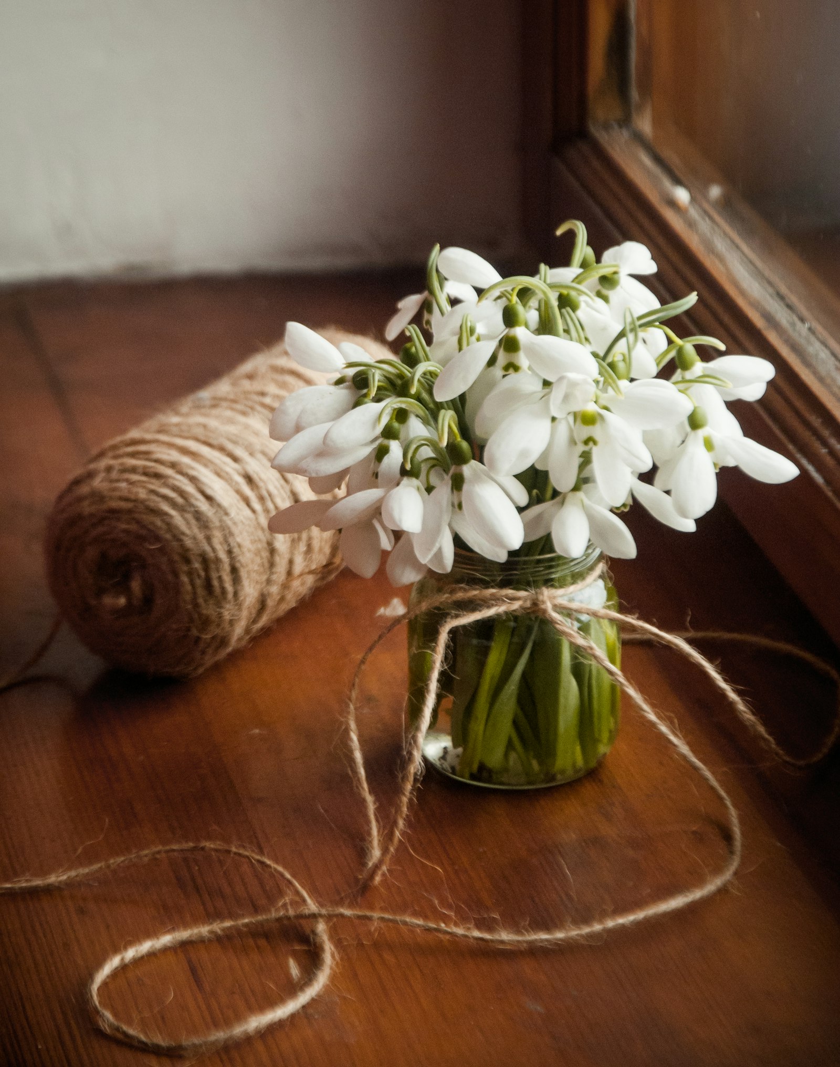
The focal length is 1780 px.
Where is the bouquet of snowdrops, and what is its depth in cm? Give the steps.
Pixel: (517, 456)
Opposite edges: (458, 772), (585, 234)
Size in the image = √((585 − 458)² + (772 − 234)²) = 553 px
True size ≈ 14.9 cm
Depth = focal length × true size ÷ size in the image = 1780 × 14.9 ÷ 553 = 48.0 cm
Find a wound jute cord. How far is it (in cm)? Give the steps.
Pixel: (188, 527)
Opposite edges: (101, 655), (328, 329)
Size in the image = √((328 − 101)² + (655 − 329)²) = 397 px
True size ≈ 13.2 cm
Depth = focal length × true size ÷ size in the image = 1780 × 13.2 ÷ 397 = 59.2 cm
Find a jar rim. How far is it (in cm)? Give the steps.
Pixel: (524, 566)
Opposite edges: (437, 576), (597, 561)
Size in the image = √((597 − 437)² + (576 − 561)²) = 161 px
True size ≈ 4.6 cm
Depth = focal length × true size ÷ size in the image = 1780 × 4.6 ÷ 161 = 50.9 cm
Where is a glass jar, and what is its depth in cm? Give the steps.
Pixel: (517, 677)
Opposite edges: (515, 558), (517, 786)
Size in the image = √((517 − 515)² + (786 − 558)²) = 228 px
True size ≈ 6.7 cm
Depth = focal length × true size ÷ size in the image = 1780 × 6.7 ÷ 228 = 52.3 cm
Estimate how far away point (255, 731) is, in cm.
58.3
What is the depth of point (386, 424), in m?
0.474
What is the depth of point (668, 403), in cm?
45.8
